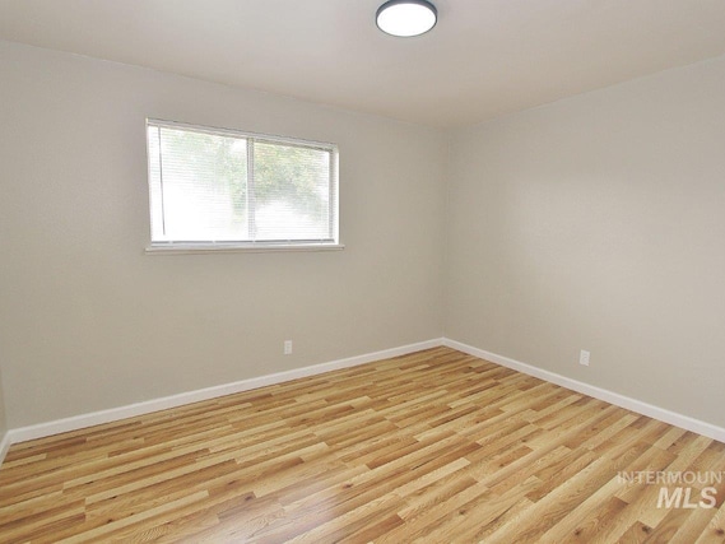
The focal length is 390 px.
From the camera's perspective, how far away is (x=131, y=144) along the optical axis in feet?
8.45

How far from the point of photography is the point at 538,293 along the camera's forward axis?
3548 millimetres

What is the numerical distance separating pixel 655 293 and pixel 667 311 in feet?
0.45

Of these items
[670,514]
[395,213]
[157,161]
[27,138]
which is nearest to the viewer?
[670,514]

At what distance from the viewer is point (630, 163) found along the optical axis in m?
2.87

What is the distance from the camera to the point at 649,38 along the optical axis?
7.14ft

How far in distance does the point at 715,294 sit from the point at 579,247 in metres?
0.92

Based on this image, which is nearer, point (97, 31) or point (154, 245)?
point (97, 31)

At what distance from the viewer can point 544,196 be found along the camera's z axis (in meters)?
3.44

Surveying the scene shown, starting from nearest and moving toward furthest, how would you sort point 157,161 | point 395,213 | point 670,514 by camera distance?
point 670,514, point 157,161, point 395,213

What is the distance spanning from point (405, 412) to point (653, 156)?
2.54 metres

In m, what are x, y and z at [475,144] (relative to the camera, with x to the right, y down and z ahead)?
(1.16, -1.31, 3.99)

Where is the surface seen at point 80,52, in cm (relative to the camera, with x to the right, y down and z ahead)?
(-173, -135, 236)

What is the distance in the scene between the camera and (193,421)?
2.70 meters

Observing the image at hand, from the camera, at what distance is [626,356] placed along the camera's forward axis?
2982 mm

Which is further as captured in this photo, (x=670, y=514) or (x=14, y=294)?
(x=14, y=294)

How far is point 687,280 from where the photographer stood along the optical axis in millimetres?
2631

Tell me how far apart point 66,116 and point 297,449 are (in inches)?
98.9

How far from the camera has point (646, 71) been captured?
2653mm

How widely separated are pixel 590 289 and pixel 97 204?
3693 mm

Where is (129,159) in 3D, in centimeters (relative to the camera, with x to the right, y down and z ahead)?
(-157, -75, 258)

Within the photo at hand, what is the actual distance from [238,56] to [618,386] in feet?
11.9

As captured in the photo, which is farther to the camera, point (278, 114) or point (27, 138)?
point (278, 114)
